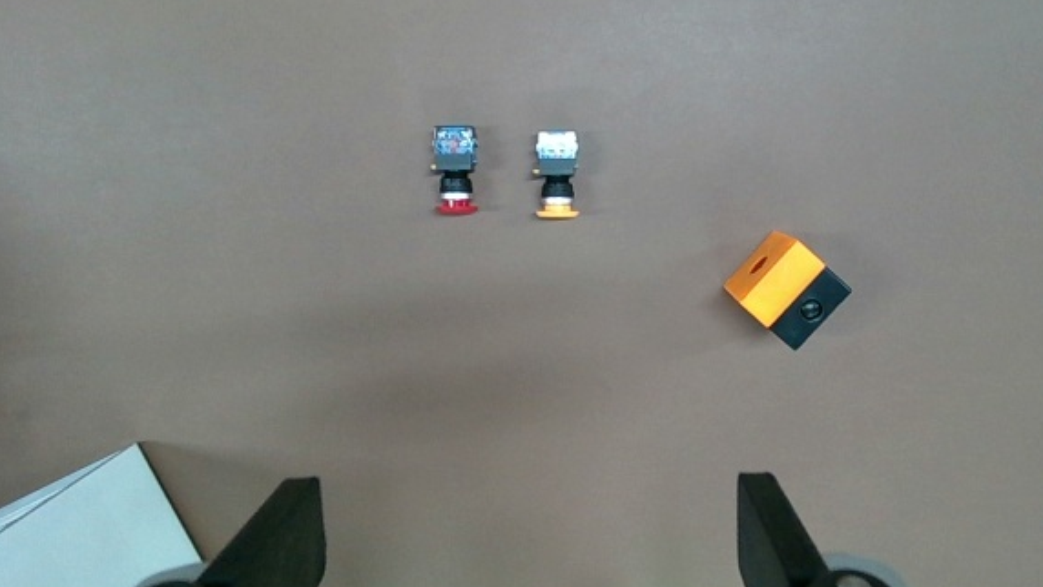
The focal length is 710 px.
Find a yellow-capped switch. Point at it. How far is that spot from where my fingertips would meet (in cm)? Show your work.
Where the fingertips would meet: pixel (530, 487), depth ≈ 16.4 cm
Yellow-capped switch: pixel (784, 287), depth ≈ 58.9 cm
Ahead = object depth − fingertip depth = 58.9 − 16.4 = 42.5 cm
Right of the fingertips ≈ 18.5 cm
Down from the fingertips ≈ -1.3 cm
Total distance = √(ahead² + right² + down²) = √(42.5² + 18.5² + (-1.3)²) = 46.4 cm
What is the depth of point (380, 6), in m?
0.633
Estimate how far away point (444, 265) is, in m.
0.664
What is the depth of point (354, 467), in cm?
68.9
